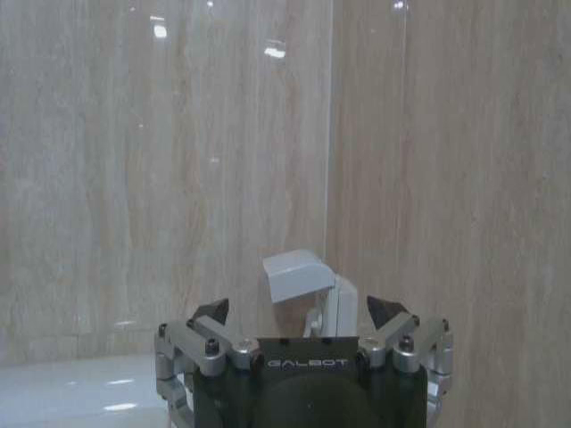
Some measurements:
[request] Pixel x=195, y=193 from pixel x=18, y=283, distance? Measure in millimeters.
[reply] 284 millimetres.
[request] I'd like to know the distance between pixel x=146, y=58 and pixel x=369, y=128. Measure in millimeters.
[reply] 390 millimetres.
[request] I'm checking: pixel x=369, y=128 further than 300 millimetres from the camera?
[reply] Yes.
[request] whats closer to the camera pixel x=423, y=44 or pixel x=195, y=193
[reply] Pixel x=423, y=44.
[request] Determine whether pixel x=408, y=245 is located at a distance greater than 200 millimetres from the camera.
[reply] Yes.
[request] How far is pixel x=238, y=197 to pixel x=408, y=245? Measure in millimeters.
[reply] 284 millimetres.
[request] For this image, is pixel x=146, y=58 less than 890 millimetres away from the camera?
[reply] Yes.
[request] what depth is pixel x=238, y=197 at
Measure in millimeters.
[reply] 512 millimetres.
